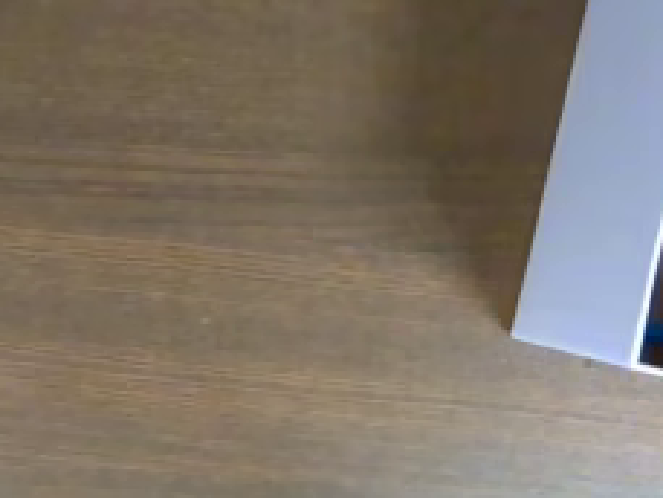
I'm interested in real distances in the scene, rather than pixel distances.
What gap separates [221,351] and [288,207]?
6.6 centimetres

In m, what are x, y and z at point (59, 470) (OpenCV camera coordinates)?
(-0.112, 0.092, 0.373)

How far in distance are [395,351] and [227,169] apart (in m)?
0.103

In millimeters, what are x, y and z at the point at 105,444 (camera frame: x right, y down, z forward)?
(-93, 81, 377)

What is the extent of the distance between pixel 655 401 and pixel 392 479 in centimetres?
11.6

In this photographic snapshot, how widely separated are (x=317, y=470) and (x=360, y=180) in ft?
0.399

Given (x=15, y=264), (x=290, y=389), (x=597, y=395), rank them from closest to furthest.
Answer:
1. (x=15, y=264)
2. (x=290, y=389)
3. (x=597, y=395)

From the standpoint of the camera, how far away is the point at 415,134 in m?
0.405

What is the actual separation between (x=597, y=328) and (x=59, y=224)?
0.204 meters

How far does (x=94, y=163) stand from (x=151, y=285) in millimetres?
55

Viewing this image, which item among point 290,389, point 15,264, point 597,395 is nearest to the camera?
point 15,264

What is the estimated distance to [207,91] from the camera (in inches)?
15.19

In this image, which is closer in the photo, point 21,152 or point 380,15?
point 21,152

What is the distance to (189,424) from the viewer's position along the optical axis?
0.385m

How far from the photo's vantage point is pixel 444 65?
0.407 m

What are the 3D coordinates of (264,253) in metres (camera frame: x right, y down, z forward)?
(-0.028, 0.002, 0.391)

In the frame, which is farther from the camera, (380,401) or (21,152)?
(380,401)

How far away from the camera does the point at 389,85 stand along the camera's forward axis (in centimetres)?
40.2

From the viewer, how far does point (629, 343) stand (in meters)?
0.323

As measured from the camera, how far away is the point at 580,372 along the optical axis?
42.0cm

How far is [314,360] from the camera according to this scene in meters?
0.396

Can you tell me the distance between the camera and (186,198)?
1.260 ft

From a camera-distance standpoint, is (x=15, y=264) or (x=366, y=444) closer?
(x=15, y=264)
